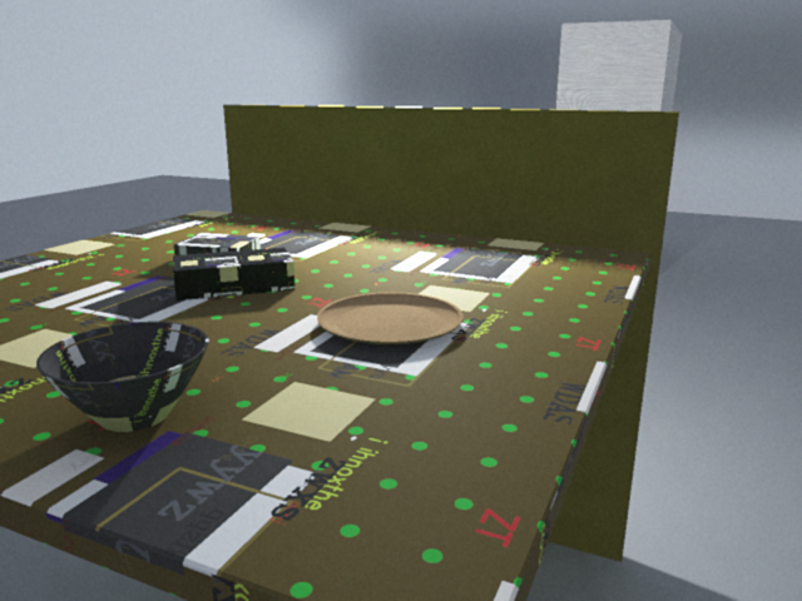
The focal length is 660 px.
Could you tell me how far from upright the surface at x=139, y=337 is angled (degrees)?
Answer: About 28°.
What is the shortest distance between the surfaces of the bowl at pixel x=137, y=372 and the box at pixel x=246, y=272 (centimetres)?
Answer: About 23.2 cm.
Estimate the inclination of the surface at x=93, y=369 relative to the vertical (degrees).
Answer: About 33°.
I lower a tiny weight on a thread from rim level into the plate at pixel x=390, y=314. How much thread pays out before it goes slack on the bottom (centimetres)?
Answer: About 0.8 cm.
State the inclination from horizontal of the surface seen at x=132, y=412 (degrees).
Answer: About 56°.
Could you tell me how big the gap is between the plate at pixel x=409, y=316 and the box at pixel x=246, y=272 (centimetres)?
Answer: About 9.4 cm.
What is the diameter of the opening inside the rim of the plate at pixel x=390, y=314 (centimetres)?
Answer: About 14.9 cm.
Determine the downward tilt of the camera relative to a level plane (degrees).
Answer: About 18°.
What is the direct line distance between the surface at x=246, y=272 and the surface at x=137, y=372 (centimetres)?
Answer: About 27.7 cm.
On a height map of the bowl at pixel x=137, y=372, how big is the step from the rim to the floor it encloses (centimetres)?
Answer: About 4.8 cm.
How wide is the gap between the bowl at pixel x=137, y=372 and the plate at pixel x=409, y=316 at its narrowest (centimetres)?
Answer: About 15.4 cm.
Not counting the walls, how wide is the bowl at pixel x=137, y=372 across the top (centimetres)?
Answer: About 11.7 cm.
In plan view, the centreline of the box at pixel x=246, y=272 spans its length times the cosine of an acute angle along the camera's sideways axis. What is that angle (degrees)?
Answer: About 18°.
